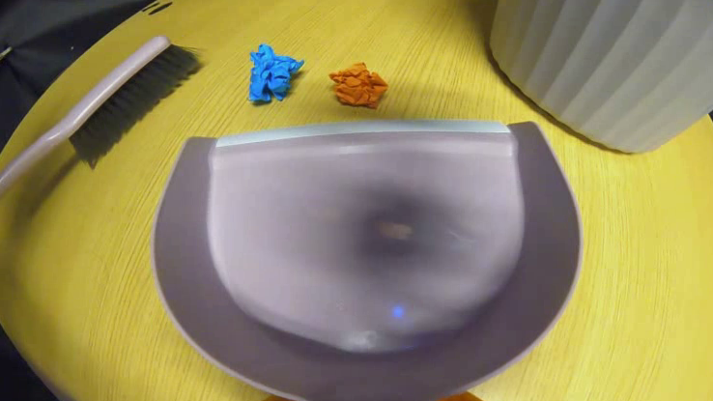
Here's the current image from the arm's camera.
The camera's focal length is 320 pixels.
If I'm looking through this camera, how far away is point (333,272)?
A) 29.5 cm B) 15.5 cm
B

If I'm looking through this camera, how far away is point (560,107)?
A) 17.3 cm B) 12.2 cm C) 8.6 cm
A

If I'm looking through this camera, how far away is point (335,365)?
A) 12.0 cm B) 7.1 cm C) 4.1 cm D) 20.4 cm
A

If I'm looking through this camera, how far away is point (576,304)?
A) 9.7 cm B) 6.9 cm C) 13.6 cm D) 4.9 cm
C

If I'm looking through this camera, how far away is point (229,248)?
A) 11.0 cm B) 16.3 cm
B

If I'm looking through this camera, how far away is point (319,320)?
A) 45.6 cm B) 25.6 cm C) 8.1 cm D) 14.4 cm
D

